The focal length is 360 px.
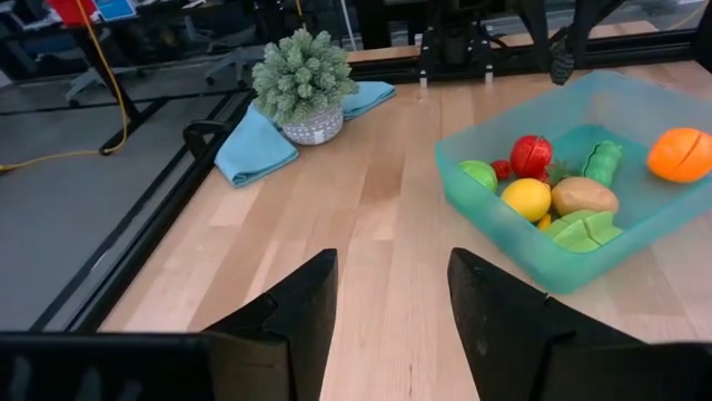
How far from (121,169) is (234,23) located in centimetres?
144.4

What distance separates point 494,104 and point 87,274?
181.8cm

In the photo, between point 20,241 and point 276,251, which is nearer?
point 276,251

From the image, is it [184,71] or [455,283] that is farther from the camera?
[184,71]

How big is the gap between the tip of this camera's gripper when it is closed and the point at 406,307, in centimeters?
22.4

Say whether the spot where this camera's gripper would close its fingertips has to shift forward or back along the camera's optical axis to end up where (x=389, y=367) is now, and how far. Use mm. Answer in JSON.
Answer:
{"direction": "forward", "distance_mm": 175}

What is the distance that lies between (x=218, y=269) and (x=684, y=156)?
0.482m

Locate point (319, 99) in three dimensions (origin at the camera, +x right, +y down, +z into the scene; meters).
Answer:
(-0.051, -0.134, 0.463)

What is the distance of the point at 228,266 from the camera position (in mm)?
390

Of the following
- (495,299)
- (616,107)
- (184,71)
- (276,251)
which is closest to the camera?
(495,299)

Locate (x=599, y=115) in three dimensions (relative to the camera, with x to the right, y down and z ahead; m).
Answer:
(0.304, -0.113, 0.453)

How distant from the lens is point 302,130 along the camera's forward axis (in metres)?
0.504

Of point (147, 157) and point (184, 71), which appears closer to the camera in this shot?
point (147, 157)

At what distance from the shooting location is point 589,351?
0.167 feet

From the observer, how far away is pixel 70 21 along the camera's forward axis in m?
1.897

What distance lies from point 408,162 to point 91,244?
1876 millimetres

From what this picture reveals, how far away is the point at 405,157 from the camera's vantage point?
47.9cm

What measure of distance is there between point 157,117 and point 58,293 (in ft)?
5.196

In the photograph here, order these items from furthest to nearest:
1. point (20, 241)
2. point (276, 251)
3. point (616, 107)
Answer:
point (20, 241), point (616, 107), point (276, 251)

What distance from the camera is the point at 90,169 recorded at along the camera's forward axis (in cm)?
228.1

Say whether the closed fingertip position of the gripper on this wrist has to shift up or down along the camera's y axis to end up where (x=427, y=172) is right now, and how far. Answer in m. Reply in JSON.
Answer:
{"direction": "up", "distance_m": 0.059}

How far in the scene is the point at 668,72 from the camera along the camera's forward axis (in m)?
0.526

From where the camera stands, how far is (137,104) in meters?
2.989

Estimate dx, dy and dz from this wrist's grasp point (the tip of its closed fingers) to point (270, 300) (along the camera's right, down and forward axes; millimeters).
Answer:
(-28, 0, -39)

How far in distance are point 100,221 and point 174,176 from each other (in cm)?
42.4

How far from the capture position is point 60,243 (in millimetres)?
1783

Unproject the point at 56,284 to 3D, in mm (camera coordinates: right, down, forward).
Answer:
(-1339, 354, 1574)
